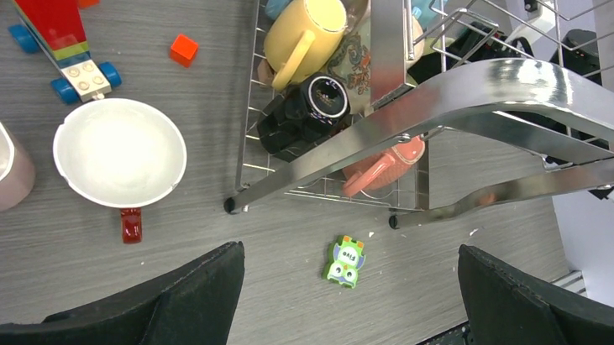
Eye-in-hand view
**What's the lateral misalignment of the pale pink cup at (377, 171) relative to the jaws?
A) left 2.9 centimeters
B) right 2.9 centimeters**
B) right 2.9 centimeters

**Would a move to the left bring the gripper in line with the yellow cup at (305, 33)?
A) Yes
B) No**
A) Yes

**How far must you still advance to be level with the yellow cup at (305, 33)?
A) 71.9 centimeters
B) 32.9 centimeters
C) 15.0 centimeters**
B) 32.9 centimeters

